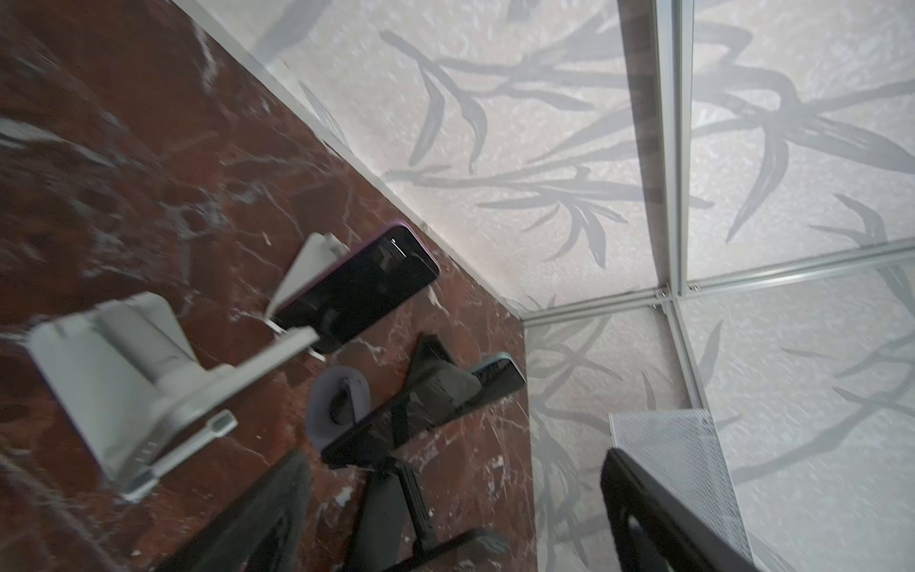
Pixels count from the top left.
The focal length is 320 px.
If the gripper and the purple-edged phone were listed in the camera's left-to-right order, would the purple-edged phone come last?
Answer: No
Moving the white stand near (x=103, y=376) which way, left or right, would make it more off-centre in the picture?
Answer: Left
